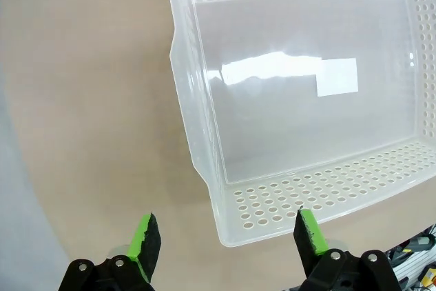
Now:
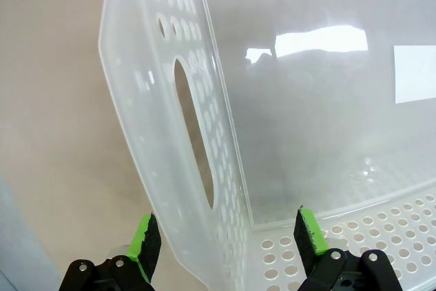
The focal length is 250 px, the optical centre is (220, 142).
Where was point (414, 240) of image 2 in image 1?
[343, 185]
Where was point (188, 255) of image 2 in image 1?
[201, 163]
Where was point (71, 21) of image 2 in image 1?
[111, 41]
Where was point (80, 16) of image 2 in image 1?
[117, 39]
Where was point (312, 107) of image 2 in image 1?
[262, 100]
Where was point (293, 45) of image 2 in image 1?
[250, 64]
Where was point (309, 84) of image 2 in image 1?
[260, 87]
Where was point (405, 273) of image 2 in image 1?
[337, 202]
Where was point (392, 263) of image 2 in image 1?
[326, 197]
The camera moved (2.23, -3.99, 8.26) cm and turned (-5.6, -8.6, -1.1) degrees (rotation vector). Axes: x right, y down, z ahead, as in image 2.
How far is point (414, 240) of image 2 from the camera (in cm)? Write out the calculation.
Match in image 1: (343, 185)
Lens distortion: too large to triangulate
Depth ≈ 11.7 cm
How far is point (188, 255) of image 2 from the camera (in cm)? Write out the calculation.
Match in image 1: (201, 163)
Lens distortion: too large to triangulate
Depth ≈ 7.7 cm
